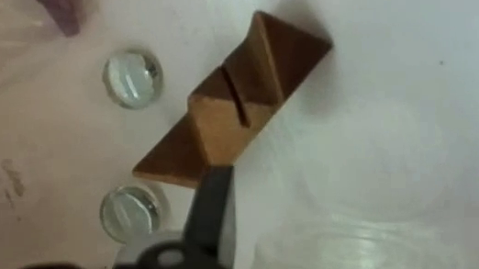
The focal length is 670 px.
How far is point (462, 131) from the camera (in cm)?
18.5
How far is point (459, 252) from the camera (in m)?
0.196
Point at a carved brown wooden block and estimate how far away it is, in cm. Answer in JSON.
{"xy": [249, 86], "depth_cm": 18.2}
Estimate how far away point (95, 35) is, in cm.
20.5
